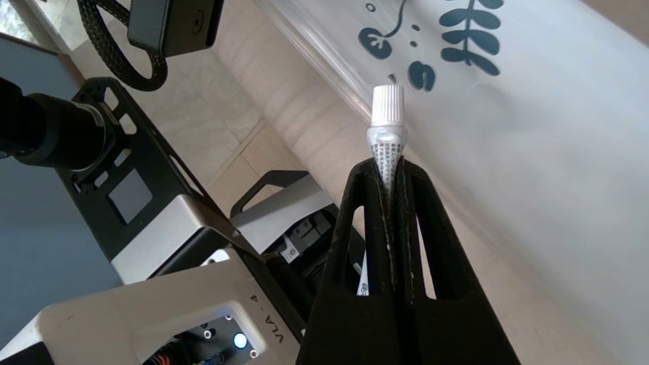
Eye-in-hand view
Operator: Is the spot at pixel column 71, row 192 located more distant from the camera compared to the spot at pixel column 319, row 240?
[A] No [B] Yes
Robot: A
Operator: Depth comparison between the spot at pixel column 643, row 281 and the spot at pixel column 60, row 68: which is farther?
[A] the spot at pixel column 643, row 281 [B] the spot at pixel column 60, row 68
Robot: B
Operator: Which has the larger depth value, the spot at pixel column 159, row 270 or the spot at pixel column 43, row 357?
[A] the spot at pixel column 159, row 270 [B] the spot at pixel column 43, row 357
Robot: A
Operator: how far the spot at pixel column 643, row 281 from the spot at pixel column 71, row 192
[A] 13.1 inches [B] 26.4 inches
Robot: B
